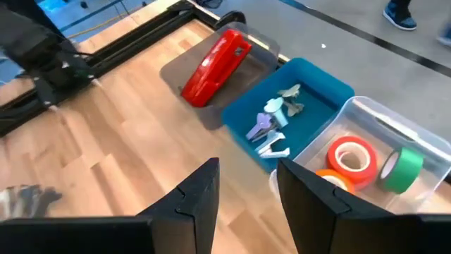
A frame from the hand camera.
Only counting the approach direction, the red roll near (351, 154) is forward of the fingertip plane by 0.193 m.
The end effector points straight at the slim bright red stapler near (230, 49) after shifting 0.010 m to the left and 0.042 m up.
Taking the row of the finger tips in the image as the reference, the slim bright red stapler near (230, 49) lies above it.
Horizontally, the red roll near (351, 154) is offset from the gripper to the right.
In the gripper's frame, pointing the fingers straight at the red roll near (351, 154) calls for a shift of 0.162 m to the right and 0.094 m down.
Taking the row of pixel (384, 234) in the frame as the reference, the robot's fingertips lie above it.
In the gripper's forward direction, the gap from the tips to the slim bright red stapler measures 0.354 m.
